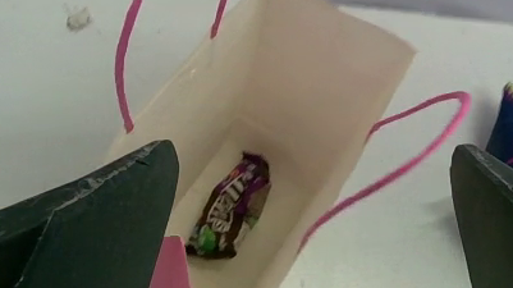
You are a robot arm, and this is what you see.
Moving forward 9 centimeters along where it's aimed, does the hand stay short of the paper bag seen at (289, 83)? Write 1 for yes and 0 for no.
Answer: 1
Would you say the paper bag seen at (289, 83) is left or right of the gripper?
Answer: left
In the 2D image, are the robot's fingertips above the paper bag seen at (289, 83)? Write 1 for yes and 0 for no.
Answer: 0
